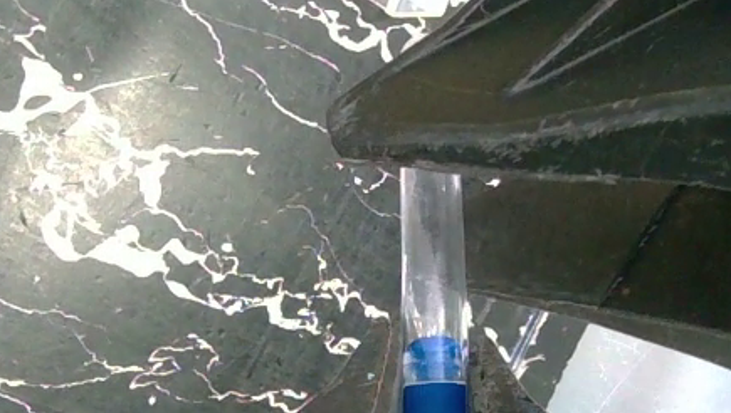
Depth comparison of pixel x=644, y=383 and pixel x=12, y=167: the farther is pixel x=644, y=383.
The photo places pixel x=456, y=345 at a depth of 13.5 centimetres.
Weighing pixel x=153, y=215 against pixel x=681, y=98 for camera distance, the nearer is pixel x=681, y=98.
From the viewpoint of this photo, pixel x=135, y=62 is 28.9 centimetres away.
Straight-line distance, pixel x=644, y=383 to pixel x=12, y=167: 48.3 centimetres.
